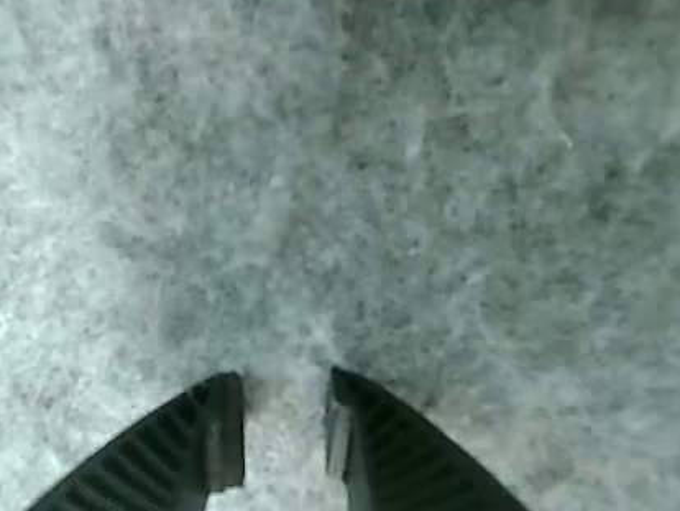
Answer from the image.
From the lens, point (133, 347) is about 0.149 m away.
Point (168, 267) has a depth from the camera of 0.141 m.
The camera is separated from point (390, 217) by 0.135 m.
The depth at point (519, 354) is 0.144 m.
Measured from the camera, point (370, 78) is 0.126 m away.
From the viewpoint of this photo, point (357, 224) is 0.136 m away.
